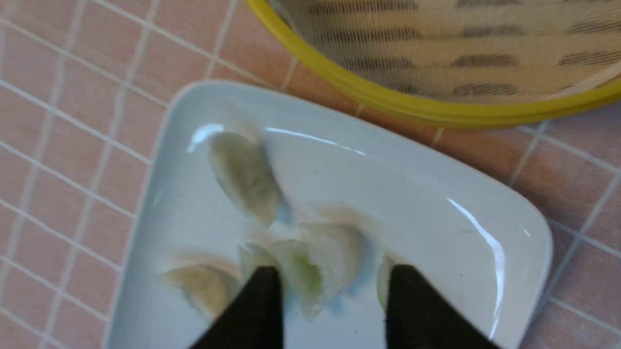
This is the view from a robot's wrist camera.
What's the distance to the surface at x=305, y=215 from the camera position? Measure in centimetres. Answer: The distance from the camera to the surface at x=305, y=215 is 28.4 centimetres.
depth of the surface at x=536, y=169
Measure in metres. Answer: The depth of the surface at x=536, y=169 is 0.257 metres.
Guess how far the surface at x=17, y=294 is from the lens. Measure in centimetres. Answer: Looking through the camera, the surface at x=17, y=294 is about 34.8 centimetres away.
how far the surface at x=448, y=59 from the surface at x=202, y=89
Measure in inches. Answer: The straight-line distance between the surface at x=448, y=59 and the surface at x=202, y=89 is 5.4 inches.
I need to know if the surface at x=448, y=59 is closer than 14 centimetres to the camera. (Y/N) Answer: N
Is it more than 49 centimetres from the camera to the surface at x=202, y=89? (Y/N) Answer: N
